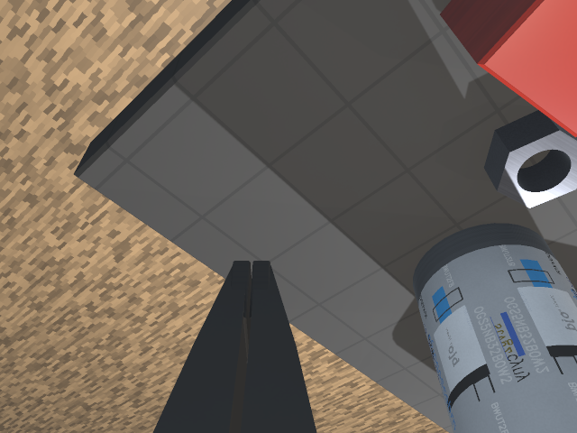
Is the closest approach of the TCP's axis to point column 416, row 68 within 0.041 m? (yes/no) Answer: No
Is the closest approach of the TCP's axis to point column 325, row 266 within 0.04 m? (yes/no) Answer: No
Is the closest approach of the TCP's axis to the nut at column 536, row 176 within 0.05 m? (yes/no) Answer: No
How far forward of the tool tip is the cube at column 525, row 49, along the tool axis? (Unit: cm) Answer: 3.1 cm
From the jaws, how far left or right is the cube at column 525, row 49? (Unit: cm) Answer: 7.5 cm to the right
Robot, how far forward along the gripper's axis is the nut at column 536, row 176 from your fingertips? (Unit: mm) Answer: 69 mm
